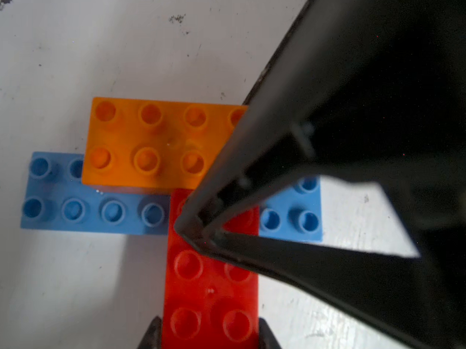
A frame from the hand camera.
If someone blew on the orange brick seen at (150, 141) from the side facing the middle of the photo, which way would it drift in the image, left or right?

Left.

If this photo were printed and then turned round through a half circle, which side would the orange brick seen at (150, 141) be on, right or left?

Right.

